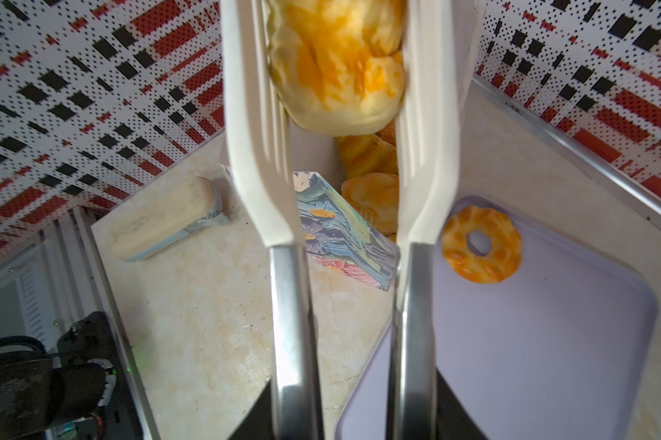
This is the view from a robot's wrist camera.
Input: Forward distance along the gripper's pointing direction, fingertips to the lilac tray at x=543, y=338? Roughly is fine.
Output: 15 cm more.
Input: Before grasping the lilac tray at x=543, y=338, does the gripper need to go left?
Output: no
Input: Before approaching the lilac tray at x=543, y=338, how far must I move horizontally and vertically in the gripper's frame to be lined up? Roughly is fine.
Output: It's 25 cm to the right and 18 cm down.
